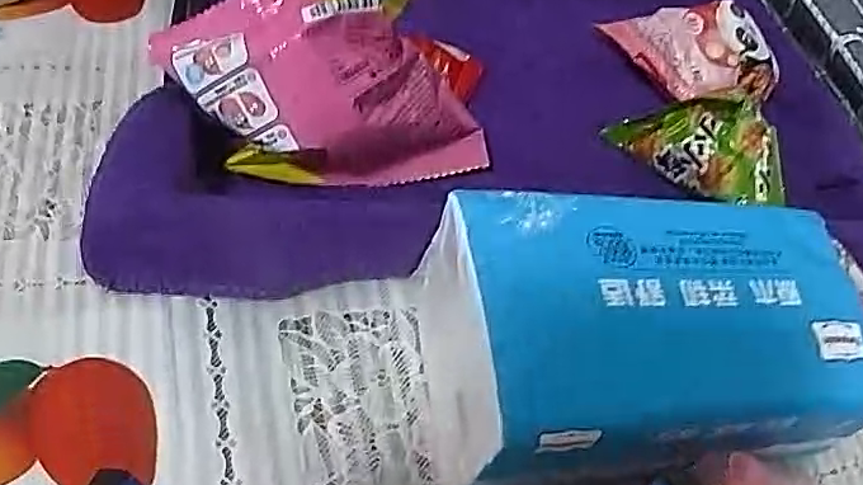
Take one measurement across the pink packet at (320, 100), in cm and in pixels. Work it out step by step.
Actual size ≈ 8.3 cm
Edge pixels: (228, 165), (406, 40)
Apparent size = √((406 - 228)² + (165 - 40)²) = 218 px
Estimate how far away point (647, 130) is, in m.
0.33
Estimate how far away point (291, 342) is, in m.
0.27
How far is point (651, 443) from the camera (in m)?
0.22
